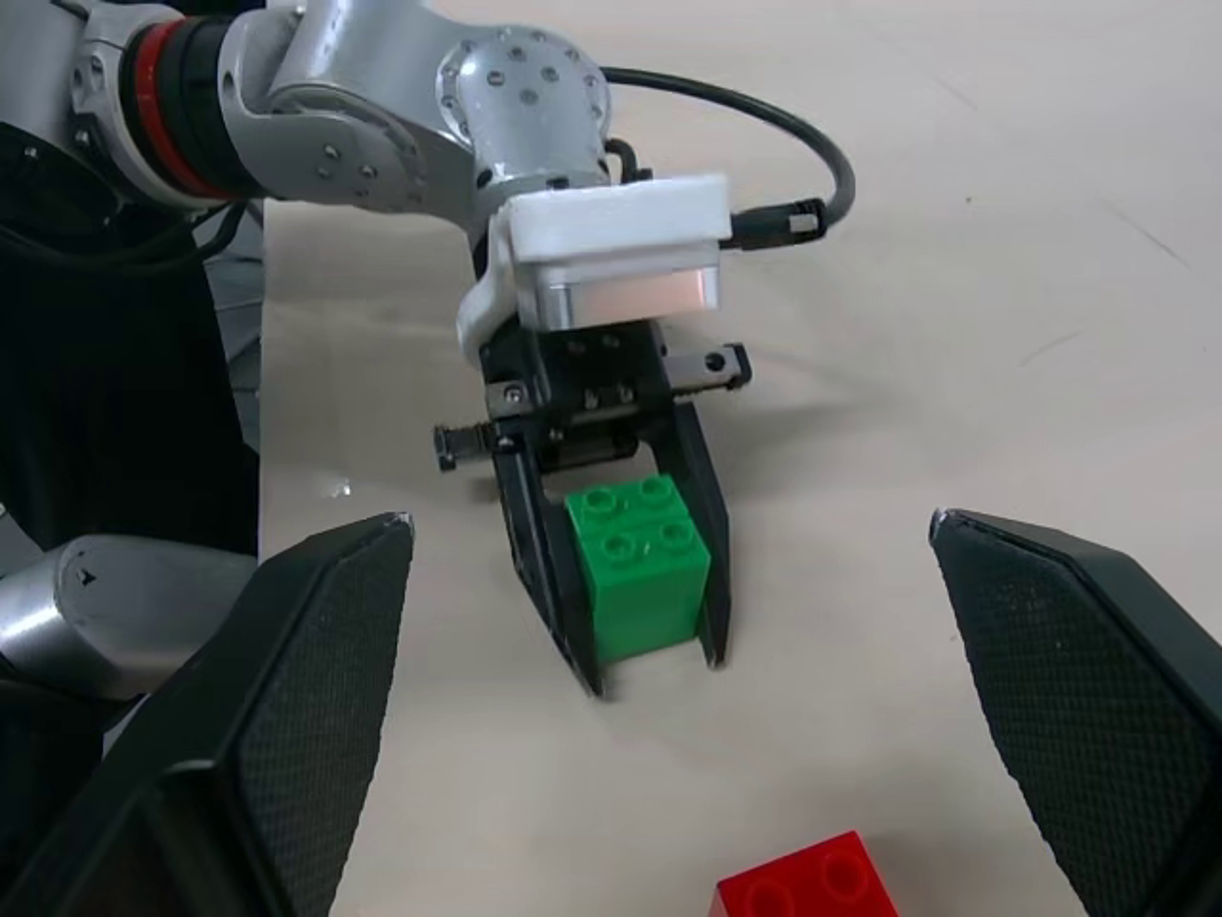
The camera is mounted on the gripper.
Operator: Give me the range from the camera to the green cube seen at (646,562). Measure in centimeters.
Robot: Maybe 18.4 centimeters.
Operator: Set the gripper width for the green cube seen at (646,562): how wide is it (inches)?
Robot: It's about 1.2 inches across.
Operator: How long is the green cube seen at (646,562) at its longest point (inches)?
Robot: I'd put the green cube seen at (646,562) at 1.8 inches.
